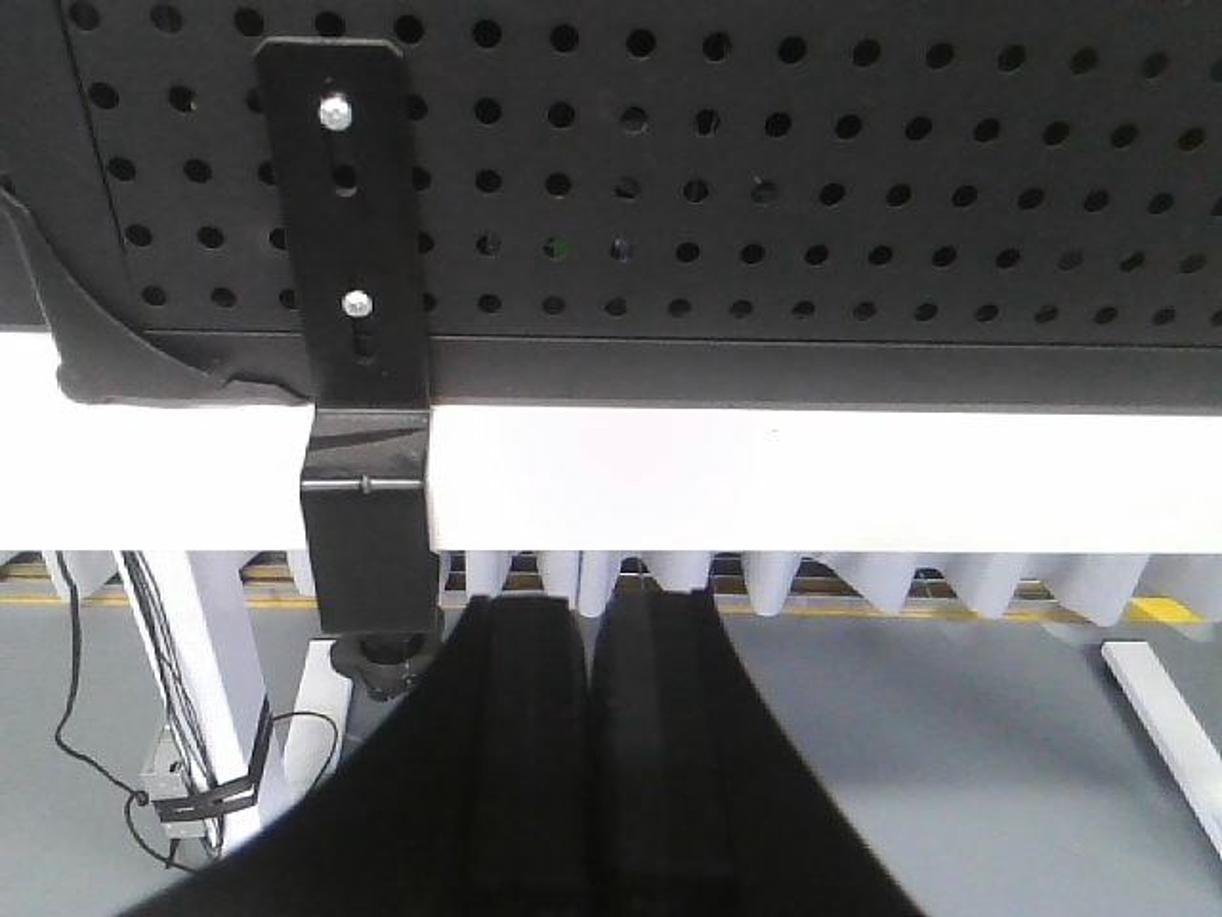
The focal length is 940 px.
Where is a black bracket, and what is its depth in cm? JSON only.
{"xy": [333, 94], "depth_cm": 20.6}
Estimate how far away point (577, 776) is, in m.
0.076
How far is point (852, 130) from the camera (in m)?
0.223
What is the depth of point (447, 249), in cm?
23.5
